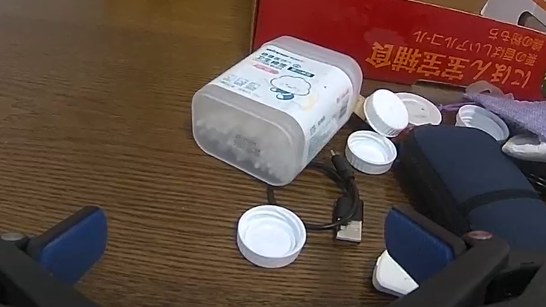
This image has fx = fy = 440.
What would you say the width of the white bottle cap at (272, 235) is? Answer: It measures about 3.1 cm.
